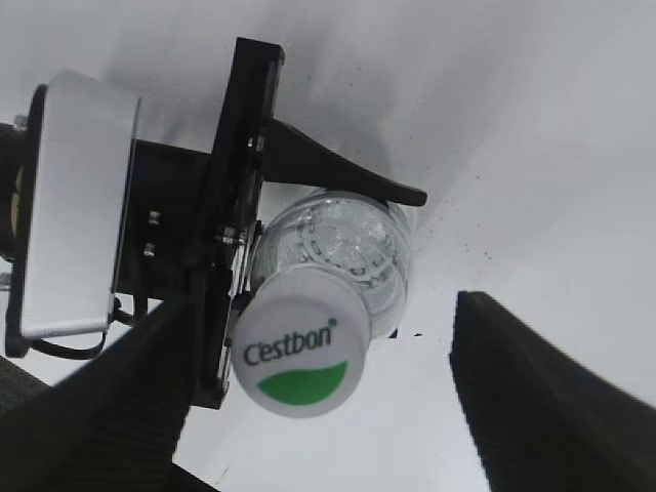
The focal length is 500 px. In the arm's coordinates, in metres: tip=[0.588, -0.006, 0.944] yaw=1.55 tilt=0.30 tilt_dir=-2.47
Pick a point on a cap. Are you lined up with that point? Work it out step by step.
Cap: pixel (302, 354)
Where the gripper would land: (325, 332)
Gap right in the picture ≈ -0.004 m
Gap up in the picture ≈ -0.002 m
Picture right, in the arm's axes = (cos(yaw), sin(yaw)) = (cos(1.55), sin(1.55)) = (0.021, 1.000)
Picture up, in the arm's axes = (-sin(yaw), cos(yaw)) = (-1.000, 0.021)
Move = gap right × picture right + gap up × picture up = -0.004 × (0.021, 1.000) + (-0.002) × (-1.000, 0.021) = (0.002, -0.004) m
New position = tip + move = (0.588, -0.006) + (0.002, -0.004) = (0.590, -0.010) m
Distance to move = √(0.002² + (-0.004)²) = 0.004 m
Lined up (within 0.02 m)? 0.004 < 0.02, so yes
